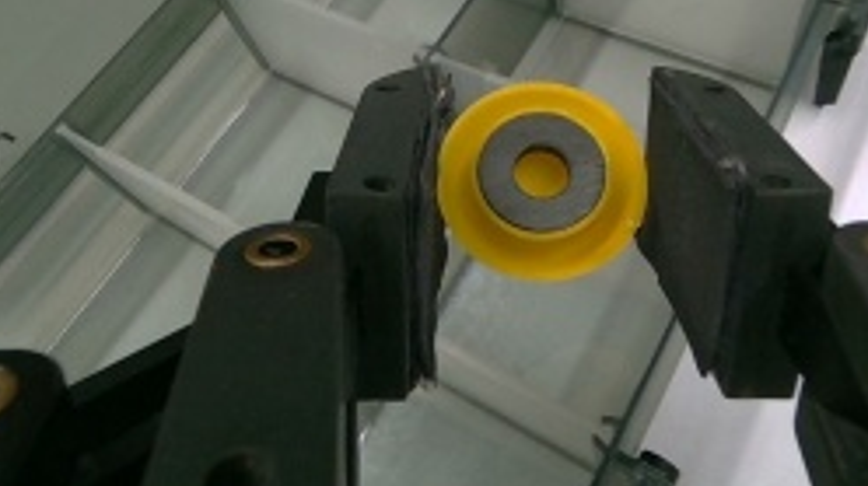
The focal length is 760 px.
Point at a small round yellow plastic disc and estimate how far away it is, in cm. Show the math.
Position in the image: (558, 253)
Endpoints: (542, 85), (542, 277)
Size in the image = 277 - 85 = 192 px
True size ≈ 2.4 cm
Distance = focal length × true size / size in the image = 760 × 2.4 / 192 = 9.5 cm
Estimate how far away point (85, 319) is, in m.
0.179
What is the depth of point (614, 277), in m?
0.165
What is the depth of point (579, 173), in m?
0.092
